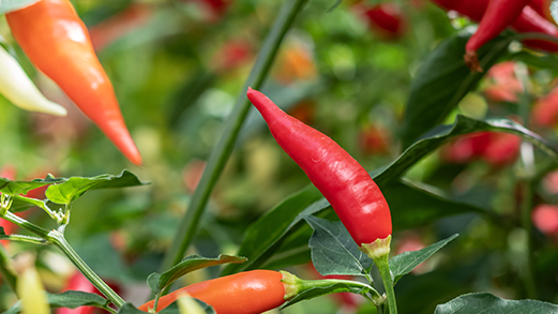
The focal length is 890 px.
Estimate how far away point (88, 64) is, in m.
0.264
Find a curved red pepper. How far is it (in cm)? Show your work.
Pixel: (332, 174)
Opposite edges: (253, 90), (388, 240)
Size in the image = √((388 - 253)² + (240 - 90)²) = 202 px
Physical size ≈ 5.4 cm
Distance = focal length · physical size / size in the image = 890 · 5.4 / 202 = 23.8 cm
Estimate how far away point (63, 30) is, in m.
0.262
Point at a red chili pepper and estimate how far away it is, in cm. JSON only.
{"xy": [220, 298], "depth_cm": 22.8}
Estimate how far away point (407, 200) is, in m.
0.323
